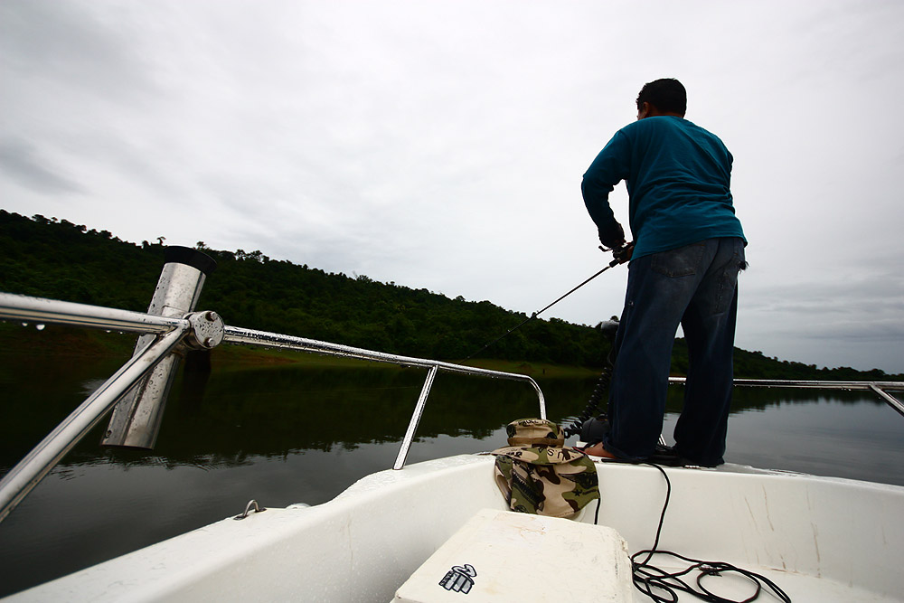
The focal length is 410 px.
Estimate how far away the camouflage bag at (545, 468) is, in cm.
120.8
